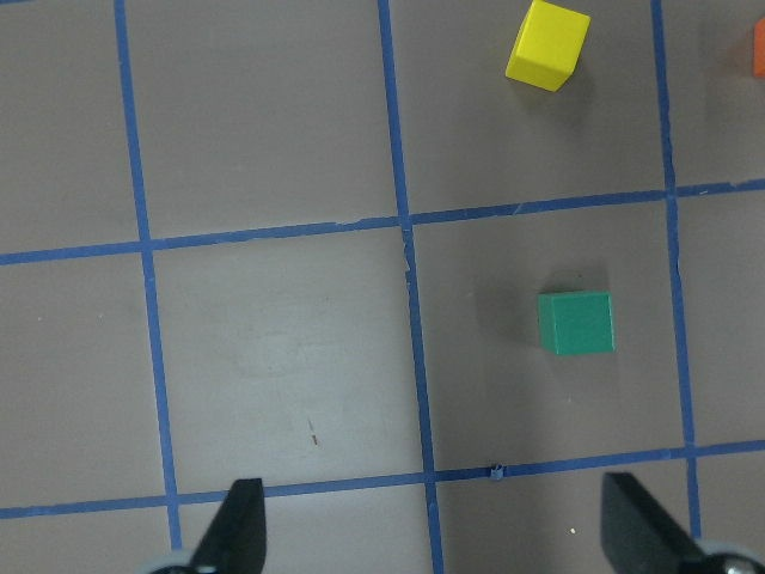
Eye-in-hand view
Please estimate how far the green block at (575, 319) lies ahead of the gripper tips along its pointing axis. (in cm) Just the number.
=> 29.6
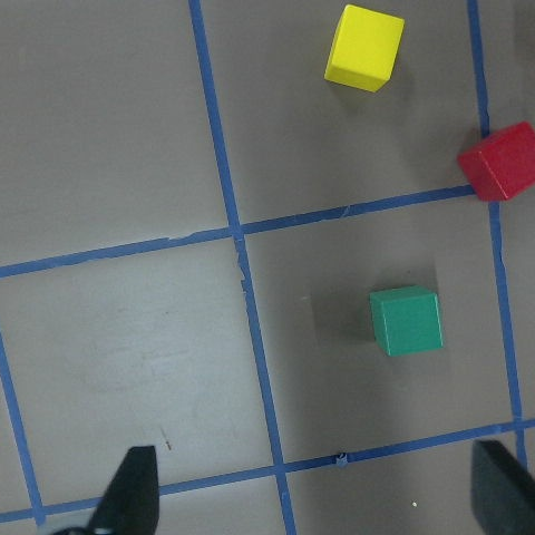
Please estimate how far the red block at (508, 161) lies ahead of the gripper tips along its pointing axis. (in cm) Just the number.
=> 28.5
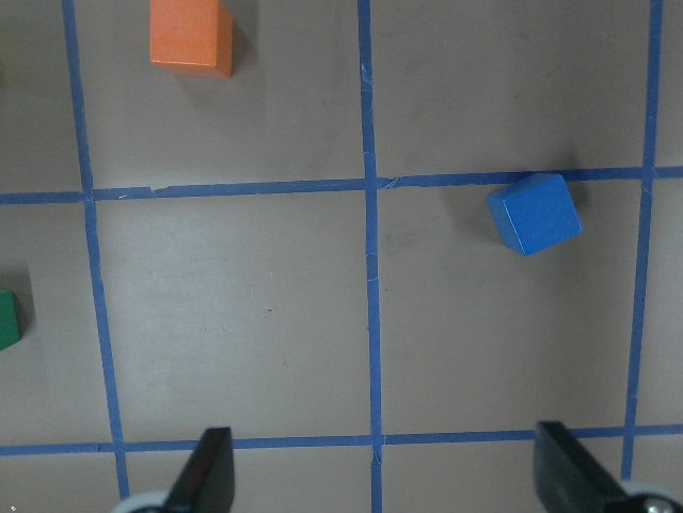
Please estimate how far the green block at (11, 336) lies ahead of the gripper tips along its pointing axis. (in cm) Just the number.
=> 27.4
